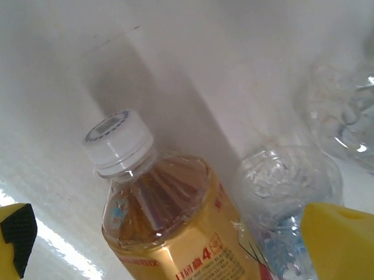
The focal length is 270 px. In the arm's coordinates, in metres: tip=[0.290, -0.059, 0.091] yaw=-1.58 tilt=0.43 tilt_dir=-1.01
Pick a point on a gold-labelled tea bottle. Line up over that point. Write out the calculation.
Gold-labelled tea bottle: at (169, 226)
Where the gripper would land: (140, 177)
Error right in the image: about 0.007 m
Error up in the image: about -0.016 m
Image right, in the arm's axes = (cos(yaw), sin(yaw)) = (cos(-1.58), sin(-1.58)) = (-0.009, -1.000)
Image up, in the arm's axes = (-sin(yaw), cos(yaw)) = (1.000, -0.009)
Move = error right * image right + error up * image up = 0.007 * (-0.009, -1.000) + (-0.016) * (1.000, -0.009) = (-0.016, -0.007) m
New position = tip + move = (0.290, -0.059) + (-0.016, -0.007) = (0.274, -0.066) m
Distance to move = sqrt((-0.016)^2 + (-0.007)^2) = 0.017 m
Lined up already (within 0.02 m)? 0.017 < 0.02, so yes
